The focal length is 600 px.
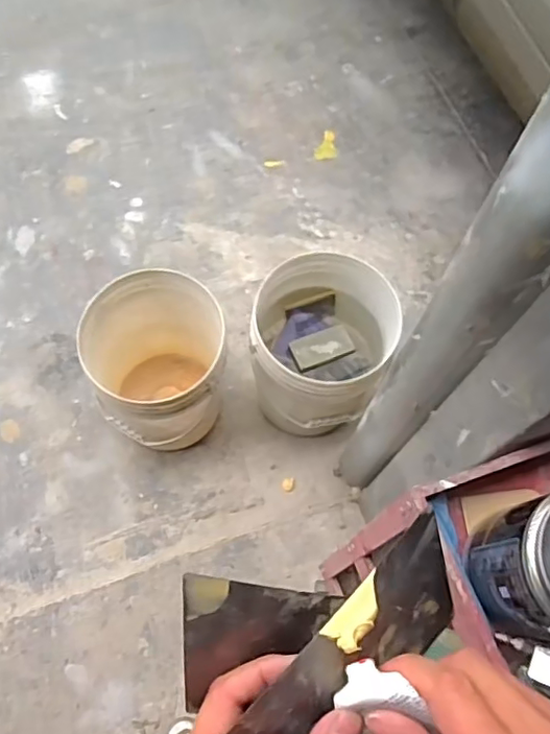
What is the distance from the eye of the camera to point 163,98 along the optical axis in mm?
1863

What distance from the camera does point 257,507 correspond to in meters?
1.439

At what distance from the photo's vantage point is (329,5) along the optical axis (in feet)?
6.639

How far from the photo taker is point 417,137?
1.855 metres

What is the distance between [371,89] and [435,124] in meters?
0.212

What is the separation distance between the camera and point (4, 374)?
4.996ft

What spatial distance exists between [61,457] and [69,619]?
397 mm

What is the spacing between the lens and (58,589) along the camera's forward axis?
52.07 inches

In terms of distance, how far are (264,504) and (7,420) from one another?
2.258 ft

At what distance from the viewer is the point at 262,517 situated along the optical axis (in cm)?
142.8

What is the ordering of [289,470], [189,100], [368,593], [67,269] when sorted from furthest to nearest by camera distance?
[189,100] → [67,269] → [289,470] → [368,593]

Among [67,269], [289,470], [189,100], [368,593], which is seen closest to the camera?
[368,593]

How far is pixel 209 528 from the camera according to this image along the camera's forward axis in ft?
4.642

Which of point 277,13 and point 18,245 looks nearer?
point 18,245

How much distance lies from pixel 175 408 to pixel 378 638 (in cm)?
95.0

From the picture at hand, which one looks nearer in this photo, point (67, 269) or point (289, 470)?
point (289, 470)

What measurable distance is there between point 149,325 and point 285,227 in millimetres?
537

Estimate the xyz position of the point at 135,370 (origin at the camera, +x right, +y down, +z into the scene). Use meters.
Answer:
(-0.356, 0.011, 1.516)

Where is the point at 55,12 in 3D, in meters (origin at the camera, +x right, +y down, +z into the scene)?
(-0.670, -1.059, 1.940)

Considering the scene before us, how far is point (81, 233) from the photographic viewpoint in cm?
169.0

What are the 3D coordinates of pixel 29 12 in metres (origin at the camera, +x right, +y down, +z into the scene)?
(-0.749, -1.059, 1.932)

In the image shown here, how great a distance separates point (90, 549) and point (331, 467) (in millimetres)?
617

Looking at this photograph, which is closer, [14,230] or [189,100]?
[14,230]
